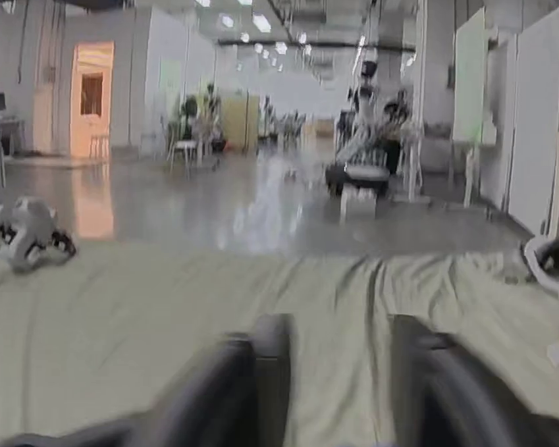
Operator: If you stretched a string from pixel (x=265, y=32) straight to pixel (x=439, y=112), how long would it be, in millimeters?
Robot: Close to 3851 millimeters.
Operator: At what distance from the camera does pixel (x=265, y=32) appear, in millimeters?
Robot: It's roughly 6806 millimeters from the lens.
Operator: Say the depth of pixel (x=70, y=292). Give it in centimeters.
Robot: 77.4 centimeters or so.
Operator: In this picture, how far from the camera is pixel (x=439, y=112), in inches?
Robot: Around 204.0 inches.
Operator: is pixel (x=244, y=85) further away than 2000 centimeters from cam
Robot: no
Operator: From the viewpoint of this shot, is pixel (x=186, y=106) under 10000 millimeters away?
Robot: yes
